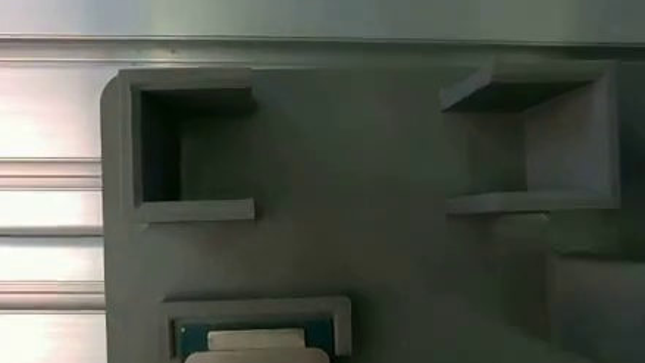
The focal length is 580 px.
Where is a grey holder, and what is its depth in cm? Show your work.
Position in the image: (538, 138)
Opposite edges: (460, 140), (616, 134)
Apparent span = √((616 - 460)² + (140 - 134)²) = 156 px
Real span ≈ 4.6 cm
Distance = focal length × real span / apparent span = 580 × 4.6 / 156 = 17.1 cm
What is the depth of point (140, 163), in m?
0.146
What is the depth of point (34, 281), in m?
0.188
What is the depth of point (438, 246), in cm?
18.4
